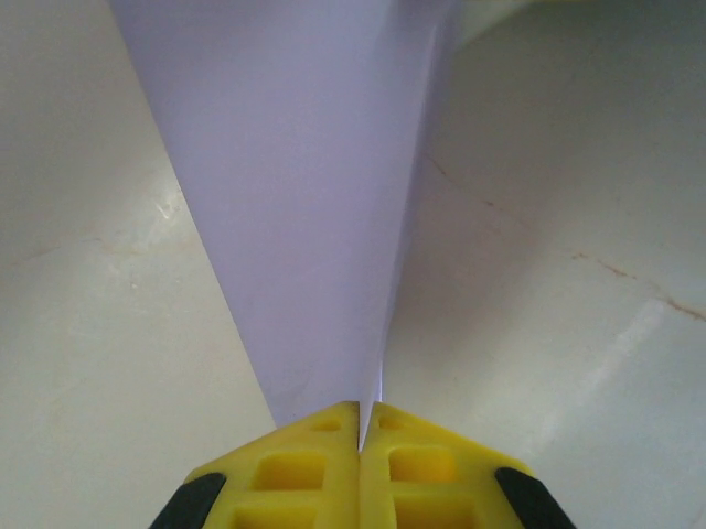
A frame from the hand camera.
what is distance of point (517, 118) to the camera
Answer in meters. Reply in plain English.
Roughly 0.109 m.

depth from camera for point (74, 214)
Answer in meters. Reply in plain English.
Depth: 0.119 m.

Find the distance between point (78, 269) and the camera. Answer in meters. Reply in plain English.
0.118 m.

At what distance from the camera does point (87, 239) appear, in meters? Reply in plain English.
It's roughly 0.118 m from the lens.

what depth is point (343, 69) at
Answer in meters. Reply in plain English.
It's roughly 0.114 m from the lens.

